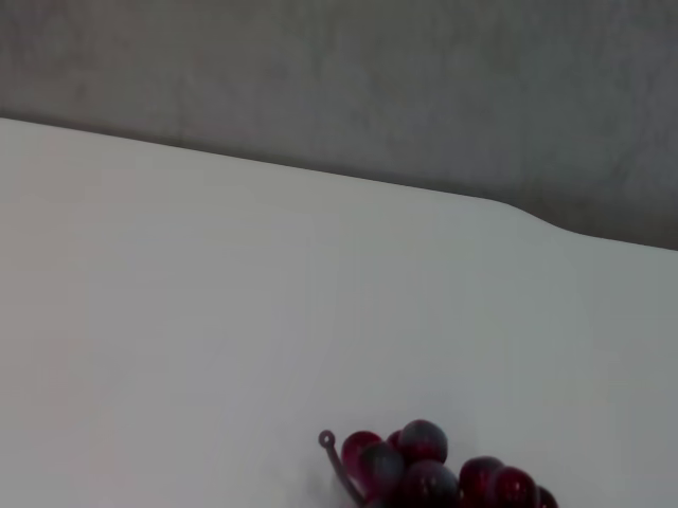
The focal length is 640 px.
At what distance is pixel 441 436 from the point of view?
226mm

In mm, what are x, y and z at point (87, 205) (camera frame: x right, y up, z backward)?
(-146, 31, -389)

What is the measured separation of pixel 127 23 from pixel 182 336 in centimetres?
21.4

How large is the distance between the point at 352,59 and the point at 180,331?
20.1 centimetres

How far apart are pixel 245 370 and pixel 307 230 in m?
0.117

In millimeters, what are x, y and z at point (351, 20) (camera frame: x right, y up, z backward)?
(11, 141, -387)

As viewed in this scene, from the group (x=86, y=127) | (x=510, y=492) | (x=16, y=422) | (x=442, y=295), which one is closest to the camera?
(x=510, y=492)

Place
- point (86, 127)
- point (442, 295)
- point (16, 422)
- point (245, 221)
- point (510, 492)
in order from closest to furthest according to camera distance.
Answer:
point (510, 492)
point (16, 422)
point (442, 295)
point (245, 221)
point (86, 127)

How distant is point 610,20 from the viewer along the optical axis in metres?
0.367

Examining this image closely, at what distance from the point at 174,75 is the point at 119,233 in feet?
0.389

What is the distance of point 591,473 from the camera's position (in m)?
0.277

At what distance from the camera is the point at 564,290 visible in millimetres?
371

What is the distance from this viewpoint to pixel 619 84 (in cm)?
38.8

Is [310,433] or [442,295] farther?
[442,295]

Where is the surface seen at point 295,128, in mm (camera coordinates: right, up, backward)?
(-25, 87, -435)

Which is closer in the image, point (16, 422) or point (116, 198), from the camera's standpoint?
point (16, 422)

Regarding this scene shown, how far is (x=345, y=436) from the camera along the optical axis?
10.97 inches

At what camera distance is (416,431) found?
0.226 meters

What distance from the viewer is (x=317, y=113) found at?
0.426 m

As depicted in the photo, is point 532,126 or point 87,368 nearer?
point 87,368

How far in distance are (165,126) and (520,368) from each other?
283 millimetres

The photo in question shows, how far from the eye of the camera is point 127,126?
450 mm

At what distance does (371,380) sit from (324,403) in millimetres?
27
